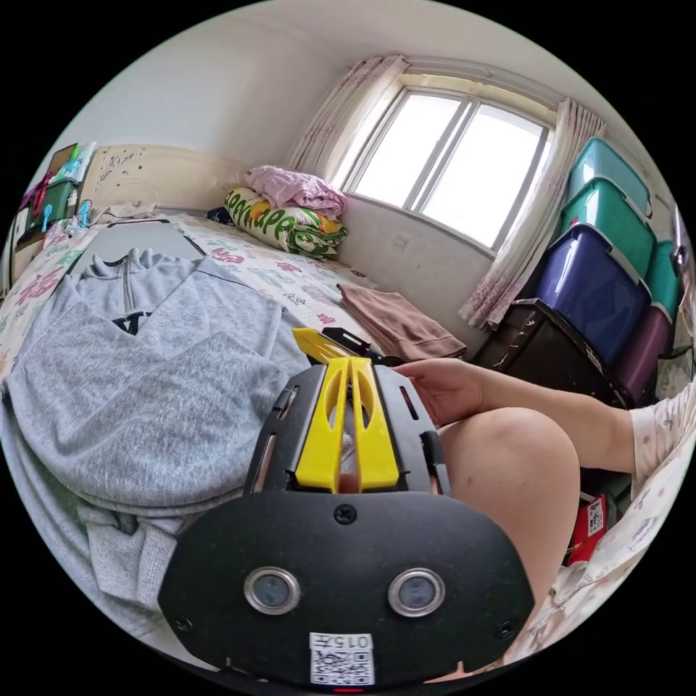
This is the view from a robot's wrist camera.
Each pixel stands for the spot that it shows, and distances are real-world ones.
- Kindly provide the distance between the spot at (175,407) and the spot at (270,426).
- approximately 139 mm
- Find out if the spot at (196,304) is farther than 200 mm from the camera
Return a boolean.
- true
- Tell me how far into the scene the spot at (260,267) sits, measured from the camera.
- approximately 815 mm
